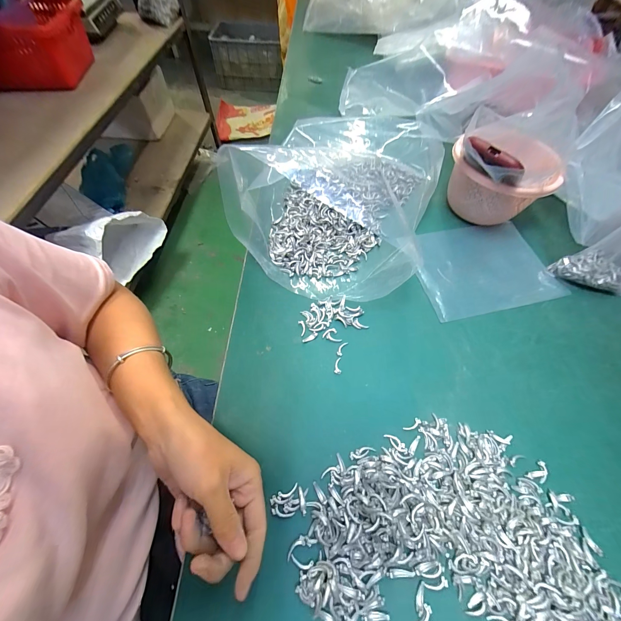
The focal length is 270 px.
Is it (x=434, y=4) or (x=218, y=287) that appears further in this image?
(x=218, y=287)

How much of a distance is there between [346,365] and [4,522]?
0.894 feet

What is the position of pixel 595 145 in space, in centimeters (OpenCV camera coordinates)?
(37.2, -21.5, 35.8)

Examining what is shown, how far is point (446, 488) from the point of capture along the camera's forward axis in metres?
0.257

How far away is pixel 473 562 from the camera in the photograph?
9.15 inches

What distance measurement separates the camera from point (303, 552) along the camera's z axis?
23.2 cm

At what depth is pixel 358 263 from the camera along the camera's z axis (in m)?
0.396

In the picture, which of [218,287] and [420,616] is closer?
[420,616]

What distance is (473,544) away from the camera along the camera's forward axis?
0.776 ft

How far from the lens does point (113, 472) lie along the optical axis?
0.704 ft

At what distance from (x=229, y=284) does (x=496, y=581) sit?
46.21 inches

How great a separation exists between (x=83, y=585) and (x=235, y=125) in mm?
2034

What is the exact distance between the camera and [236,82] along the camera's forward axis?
6.813ft

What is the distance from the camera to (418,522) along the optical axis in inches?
9.44

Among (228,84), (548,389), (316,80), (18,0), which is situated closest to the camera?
(548,389)

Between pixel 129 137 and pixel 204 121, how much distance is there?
0.415 metres

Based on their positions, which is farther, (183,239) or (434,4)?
(183,239)

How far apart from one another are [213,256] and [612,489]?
1.363m

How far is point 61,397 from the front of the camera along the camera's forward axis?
175mm

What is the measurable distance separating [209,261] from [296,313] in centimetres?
108.9

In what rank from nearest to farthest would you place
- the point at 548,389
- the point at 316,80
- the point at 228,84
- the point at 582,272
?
the point at 548,389
the point at 582,272
the point at 316,80
the point at 228,84

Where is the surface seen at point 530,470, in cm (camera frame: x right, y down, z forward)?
(21.9, 15.9, 27.3)

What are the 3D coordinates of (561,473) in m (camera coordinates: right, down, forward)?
(0.250, 0.163, 0.274)
